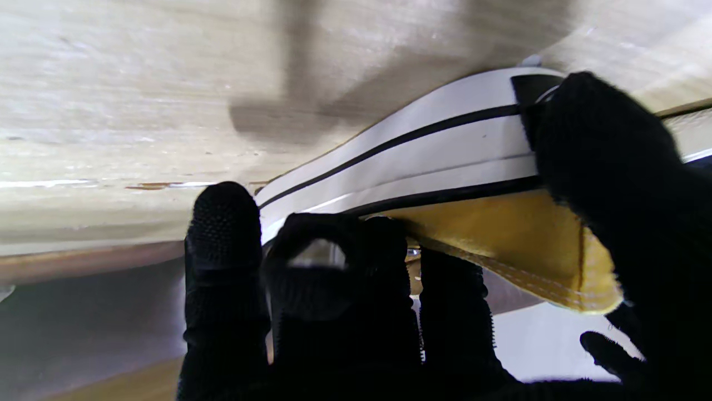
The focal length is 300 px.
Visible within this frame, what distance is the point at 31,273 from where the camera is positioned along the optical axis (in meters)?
0.408

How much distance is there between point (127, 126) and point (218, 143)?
0.087 feet

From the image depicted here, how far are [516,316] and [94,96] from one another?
0.717 metres

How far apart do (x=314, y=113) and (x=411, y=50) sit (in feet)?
0.122

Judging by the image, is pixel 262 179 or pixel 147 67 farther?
pixel 262 179

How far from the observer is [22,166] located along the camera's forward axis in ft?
0.342

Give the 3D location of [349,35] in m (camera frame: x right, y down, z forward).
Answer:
(-0.003, -0.033, 0.061)

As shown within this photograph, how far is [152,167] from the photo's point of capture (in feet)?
0.403

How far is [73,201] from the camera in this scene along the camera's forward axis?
0.519ft

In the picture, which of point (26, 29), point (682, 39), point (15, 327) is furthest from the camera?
point (15, 327)

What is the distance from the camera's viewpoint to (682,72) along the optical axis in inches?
3.78

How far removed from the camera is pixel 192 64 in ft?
0.209

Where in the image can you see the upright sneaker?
(445,184)

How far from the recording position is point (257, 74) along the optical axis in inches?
2.77

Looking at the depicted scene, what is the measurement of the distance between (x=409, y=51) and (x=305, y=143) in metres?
0.062

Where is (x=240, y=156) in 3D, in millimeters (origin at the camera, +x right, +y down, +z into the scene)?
(-50, -17, 123)

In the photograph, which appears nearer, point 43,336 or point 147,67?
point 147,67

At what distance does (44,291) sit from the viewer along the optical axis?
0.412 metres
